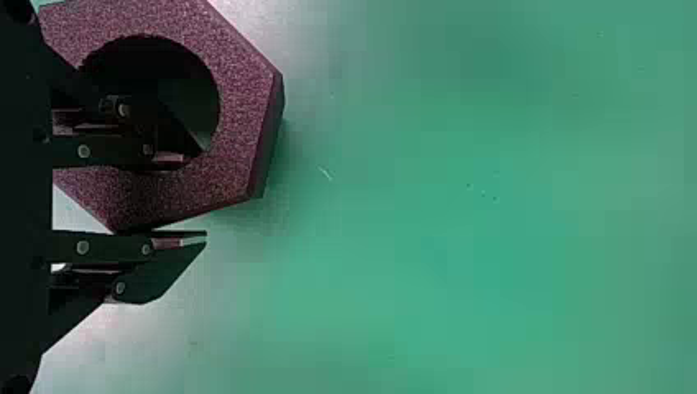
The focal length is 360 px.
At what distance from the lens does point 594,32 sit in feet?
0.923

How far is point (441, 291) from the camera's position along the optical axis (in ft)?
0.947

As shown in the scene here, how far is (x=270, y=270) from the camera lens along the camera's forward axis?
285 mm

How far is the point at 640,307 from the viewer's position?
289 millimetres

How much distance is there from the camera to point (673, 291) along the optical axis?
0.287 metres

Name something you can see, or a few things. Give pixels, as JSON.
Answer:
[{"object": "nut", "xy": [245, 94]}]

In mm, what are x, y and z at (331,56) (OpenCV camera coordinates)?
(-15, -115, 283)

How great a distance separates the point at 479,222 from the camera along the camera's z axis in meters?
0.288

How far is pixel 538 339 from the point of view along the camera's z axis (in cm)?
29.1

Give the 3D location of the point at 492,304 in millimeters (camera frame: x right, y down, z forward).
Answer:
(116, 86, 290)

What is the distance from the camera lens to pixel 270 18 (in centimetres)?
28.3

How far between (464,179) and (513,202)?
0.045m

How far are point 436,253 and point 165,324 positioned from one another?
0.743ft

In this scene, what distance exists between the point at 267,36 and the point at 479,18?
0.171 metres

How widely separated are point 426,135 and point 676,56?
0.204m
